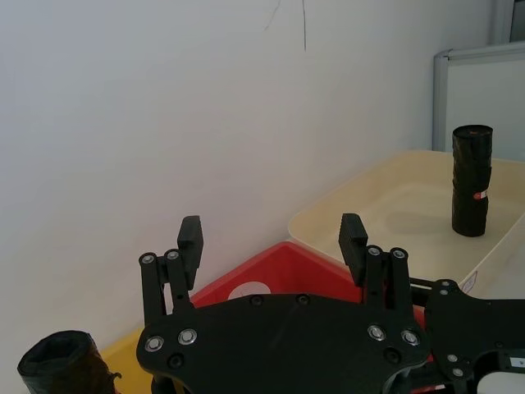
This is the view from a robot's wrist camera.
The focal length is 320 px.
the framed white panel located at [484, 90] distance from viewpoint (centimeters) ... 68.9
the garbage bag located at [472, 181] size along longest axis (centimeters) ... 16.3
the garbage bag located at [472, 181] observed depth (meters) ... 0.429
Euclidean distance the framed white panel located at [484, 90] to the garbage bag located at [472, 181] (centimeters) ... 38.4
